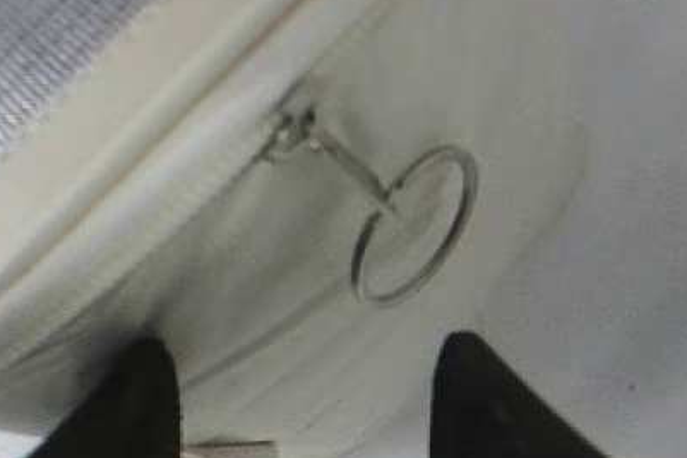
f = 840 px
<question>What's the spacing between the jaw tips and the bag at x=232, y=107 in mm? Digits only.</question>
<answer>50</answer>
